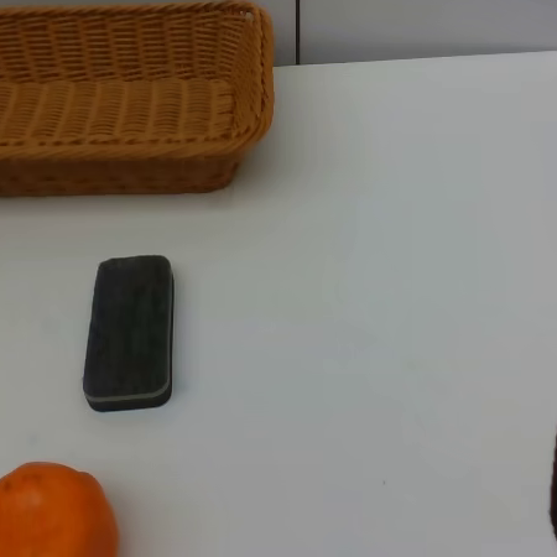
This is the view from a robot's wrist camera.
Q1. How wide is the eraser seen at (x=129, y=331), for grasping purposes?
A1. Looks like 5.0 cm.

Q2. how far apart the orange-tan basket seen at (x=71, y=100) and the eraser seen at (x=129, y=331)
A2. It comes to 27.4 cm.

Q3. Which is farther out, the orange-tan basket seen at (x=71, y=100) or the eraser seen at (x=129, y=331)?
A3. Probably the orange-tan basket.

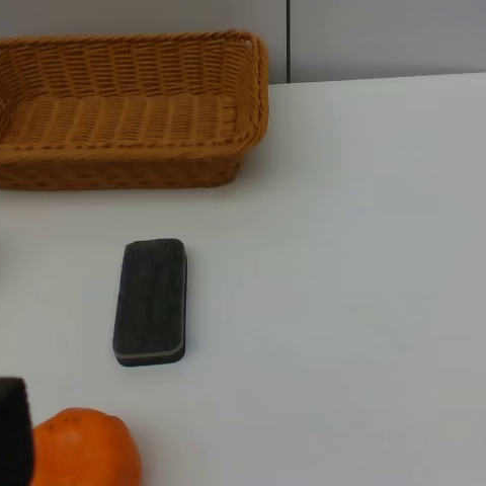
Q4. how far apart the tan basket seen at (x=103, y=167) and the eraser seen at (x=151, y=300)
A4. It comes to 13.4 cm.

